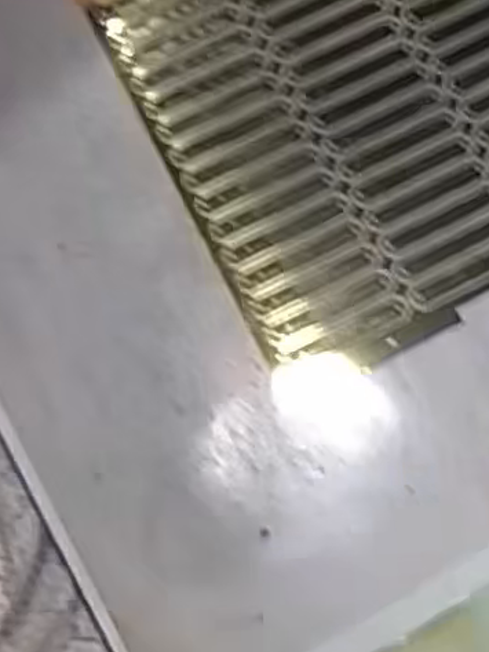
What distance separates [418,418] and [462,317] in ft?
0.158

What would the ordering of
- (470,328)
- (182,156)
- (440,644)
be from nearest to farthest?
(440,644)
(470,328)
(182,156)

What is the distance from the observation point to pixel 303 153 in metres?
0.402

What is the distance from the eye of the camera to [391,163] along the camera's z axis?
1.303ft

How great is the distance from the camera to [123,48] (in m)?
0.433

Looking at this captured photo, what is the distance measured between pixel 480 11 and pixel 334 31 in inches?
2.72

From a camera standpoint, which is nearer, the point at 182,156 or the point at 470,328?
the point at 470,328

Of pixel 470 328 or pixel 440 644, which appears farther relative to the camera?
pixel 470 328

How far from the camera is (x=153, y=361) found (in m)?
0.381

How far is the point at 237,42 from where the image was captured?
42.6cm

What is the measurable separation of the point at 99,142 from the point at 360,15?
0.135 metres

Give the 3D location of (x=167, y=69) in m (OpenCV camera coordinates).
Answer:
(-0.033, -0.116, 0.424)

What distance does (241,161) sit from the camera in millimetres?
404

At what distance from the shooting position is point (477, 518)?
0.340 meters

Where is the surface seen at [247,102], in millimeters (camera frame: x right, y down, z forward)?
(3, -100, 415)

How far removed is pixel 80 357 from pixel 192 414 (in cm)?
5.5

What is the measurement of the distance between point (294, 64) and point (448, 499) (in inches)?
8.43

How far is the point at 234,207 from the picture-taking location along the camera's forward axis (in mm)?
398

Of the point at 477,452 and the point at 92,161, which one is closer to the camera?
the point at 477,452

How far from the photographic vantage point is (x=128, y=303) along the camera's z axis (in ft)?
1.286

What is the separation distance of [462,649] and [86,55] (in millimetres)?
315

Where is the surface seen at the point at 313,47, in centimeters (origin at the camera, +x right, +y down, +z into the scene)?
(3.4, -12.8, 42.2)

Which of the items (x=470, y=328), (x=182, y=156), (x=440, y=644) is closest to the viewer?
(x=440, y=644)
